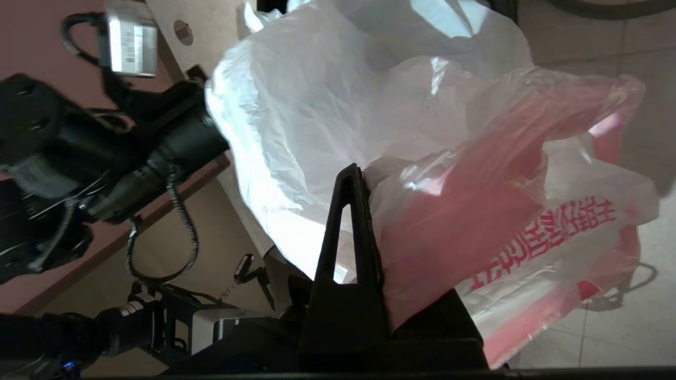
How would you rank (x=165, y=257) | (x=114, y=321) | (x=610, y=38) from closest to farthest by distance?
(x=610, y=38)
(x=114, y=321)
(x=165, y=257)

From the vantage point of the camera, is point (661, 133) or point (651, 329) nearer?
point (661, 133)

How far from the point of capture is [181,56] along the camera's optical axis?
2.872ft

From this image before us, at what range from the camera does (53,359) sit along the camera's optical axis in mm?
501

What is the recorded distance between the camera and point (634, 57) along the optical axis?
451mm

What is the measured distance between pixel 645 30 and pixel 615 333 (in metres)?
0.61

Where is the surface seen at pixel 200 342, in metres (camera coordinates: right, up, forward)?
(-0.228, -0.260, 0.575)

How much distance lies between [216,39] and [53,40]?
0.32 meters

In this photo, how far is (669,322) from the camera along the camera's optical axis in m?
0.64

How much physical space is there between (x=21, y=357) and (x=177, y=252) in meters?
0.50

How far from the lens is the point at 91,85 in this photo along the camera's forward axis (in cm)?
76.2

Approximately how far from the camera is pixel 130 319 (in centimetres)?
62.2

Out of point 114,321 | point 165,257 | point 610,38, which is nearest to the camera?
point 610,38

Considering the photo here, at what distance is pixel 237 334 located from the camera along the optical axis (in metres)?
0.51

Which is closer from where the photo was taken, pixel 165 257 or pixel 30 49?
pixel 30 49

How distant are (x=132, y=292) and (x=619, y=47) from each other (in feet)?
3.01

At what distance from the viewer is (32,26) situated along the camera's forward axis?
0.68 metres

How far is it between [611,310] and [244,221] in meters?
1.02

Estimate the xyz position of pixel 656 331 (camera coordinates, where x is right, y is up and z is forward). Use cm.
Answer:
(63.6, -28.4, 66.8)

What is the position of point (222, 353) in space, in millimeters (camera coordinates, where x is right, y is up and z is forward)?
(-155, -226, 466)

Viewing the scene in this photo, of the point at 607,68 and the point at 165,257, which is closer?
the point at 607,68

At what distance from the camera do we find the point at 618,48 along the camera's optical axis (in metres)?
0.45

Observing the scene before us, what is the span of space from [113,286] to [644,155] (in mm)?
1078
